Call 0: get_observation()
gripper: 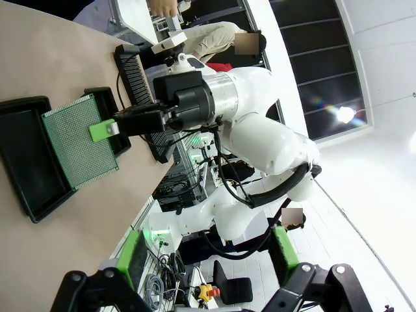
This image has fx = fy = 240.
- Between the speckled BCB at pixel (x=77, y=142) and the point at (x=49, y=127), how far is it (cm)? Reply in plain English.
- The 3D distance between the point at (x=49, y=127) and the speckled BCB at pixel (x=77, y=142) comes to 4.5 cm.
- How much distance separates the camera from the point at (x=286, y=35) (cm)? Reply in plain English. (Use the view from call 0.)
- Seen from the camera, the point at (x=286, y=35) lies at a depth of 440.7 cm.
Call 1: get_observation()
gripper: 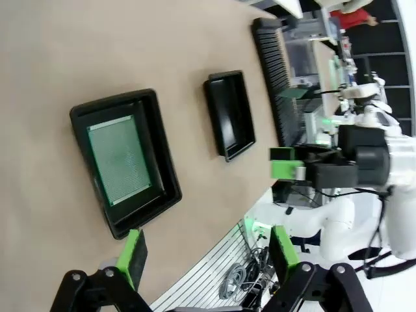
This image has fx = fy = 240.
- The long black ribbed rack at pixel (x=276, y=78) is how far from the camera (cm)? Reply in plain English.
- The distance from the camera to the long black ribbed rack at pixel (x=276, y=78) comes out to 73.2 cm.
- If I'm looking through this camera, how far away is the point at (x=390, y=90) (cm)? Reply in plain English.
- From the viewpoint of this photo, the point at (x=390, y=90) is 353.1 cm away.
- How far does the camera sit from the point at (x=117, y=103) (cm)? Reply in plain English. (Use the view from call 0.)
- The distance from the camera to the point at (x=117, y=103) comes out to 70.1 cm.
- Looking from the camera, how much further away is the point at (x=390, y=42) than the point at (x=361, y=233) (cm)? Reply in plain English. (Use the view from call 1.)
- The distance from the camera to the point at (x=390, y=42) minus the distance to the point at (x=361, y=233) comes out to 247.0 cm.
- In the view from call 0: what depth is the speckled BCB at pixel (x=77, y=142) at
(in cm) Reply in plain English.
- The estimated depth of the speckled BCB at pixel (x=77, y=142) from the camera is 28.8 cm.
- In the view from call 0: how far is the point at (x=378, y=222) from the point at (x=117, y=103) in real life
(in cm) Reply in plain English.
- The direct distance between the point at (x=117, y=103) and the point at (x=378, y=222) works out to 326.1 cm.
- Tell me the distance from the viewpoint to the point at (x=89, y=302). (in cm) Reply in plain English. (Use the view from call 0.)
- Seen from the camera, the point at (x=89, y=302) lies at a depth of 8.3 cm.
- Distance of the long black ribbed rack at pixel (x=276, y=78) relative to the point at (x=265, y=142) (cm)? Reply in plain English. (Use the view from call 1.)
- The direct distance between the point at (x=265, y=142) and the long black ribbed rack at pixel (x=276, y=78) works out to 22.7 cm.
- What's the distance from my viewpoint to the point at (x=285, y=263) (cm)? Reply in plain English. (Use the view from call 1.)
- The camera depth at the point at (x=285, y=263) is 10.6 cm.
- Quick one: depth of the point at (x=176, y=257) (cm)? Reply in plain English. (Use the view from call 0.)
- The distance between the lens and the point at (x=176, y=257) is 110.2 cm.
